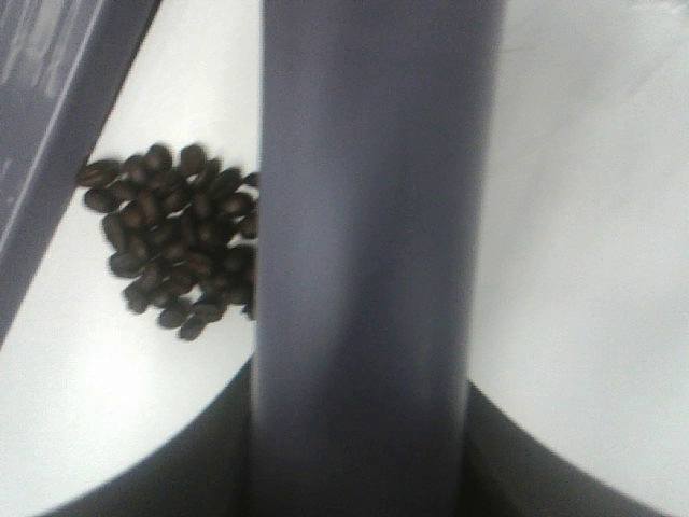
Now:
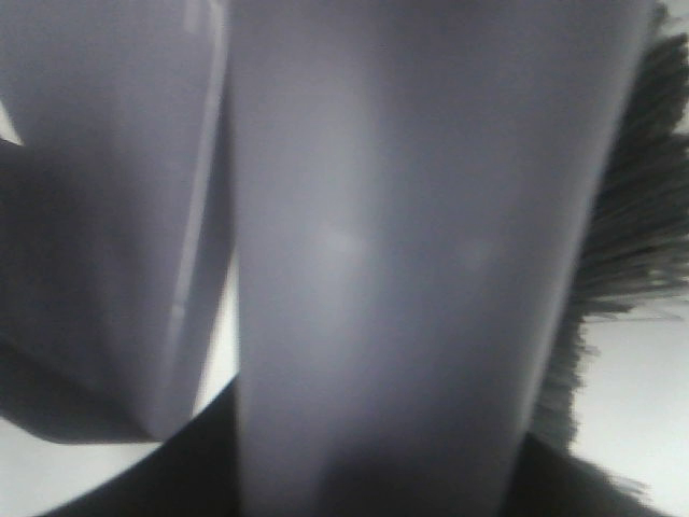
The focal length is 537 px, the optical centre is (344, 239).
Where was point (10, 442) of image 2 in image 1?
out of view
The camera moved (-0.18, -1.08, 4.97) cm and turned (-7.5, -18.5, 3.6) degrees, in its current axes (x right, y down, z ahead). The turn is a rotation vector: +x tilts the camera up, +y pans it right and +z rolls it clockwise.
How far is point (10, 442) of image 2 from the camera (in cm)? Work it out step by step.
In image 1: out of view, so can't triangulate
Depth by eye ≈ 17.8 cm
